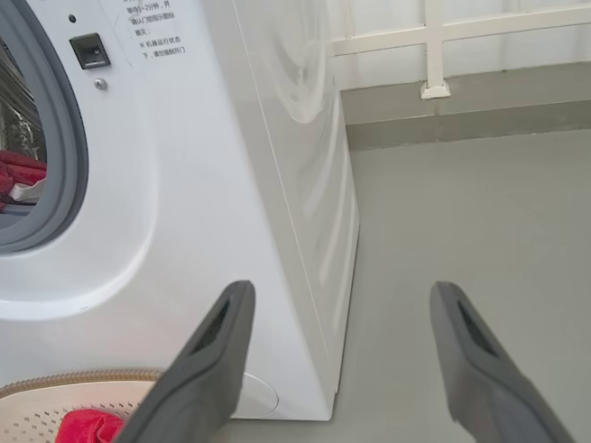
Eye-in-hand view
What depth does the camera see the spot at pixel 540,68 at (meters)?
Answer: 1.259 metres
What depth does the camera see the spot at pixel 191,1 at (meters)?
Answer: 0.285 metres
What depth does the camera see the spot at pixel 423,79 at (meters)?
Answer: 1.313 metres
What depth does the camera see the spot at pixel 186,92 at (meters)?
Answer: 0.318 metres
What depth does the camera see the spot at pixel 325,58 at (meters)?
Answer: 0.665 metres
What depth does the camera see the spot at pixel 573,32 at (meters)?
Answer: 1.202 metres
